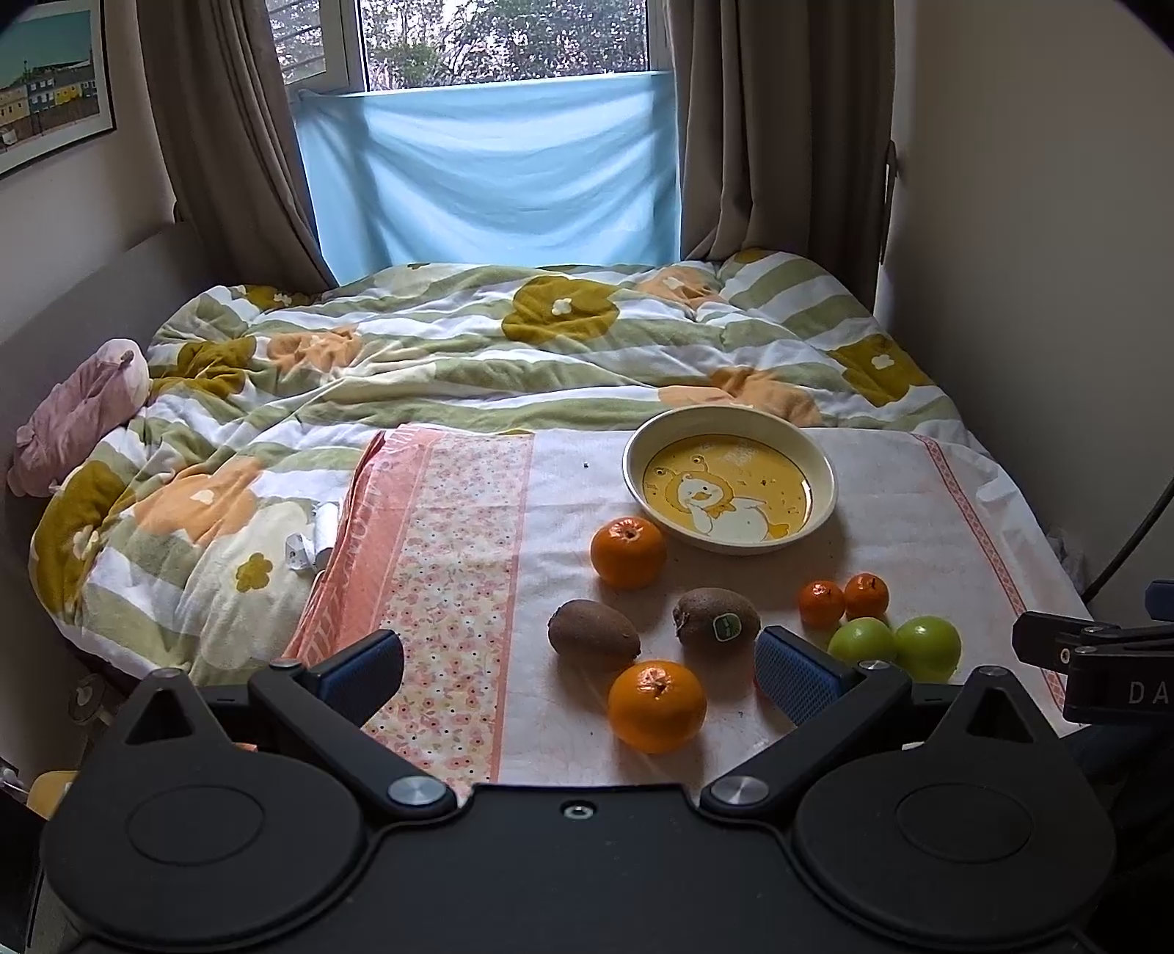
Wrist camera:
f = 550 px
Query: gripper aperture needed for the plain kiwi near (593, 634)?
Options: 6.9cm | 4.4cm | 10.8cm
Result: 4.4cm
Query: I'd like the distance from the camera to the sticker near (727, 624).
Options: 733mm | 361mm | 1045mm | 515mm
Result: 361mm
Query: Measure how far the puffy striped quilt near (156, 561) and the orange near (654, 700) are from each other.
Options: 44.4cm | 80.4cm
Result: 80.4cm
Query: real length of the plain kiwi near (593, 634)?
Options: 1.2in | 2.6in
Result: 2.6in
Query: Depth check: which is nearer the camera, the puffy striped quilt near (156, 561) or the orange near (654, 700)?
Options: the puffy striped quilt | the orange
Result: the orange
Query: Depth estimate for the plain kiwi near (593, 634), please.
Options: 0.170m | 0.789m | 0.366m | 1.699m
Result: 0.366m
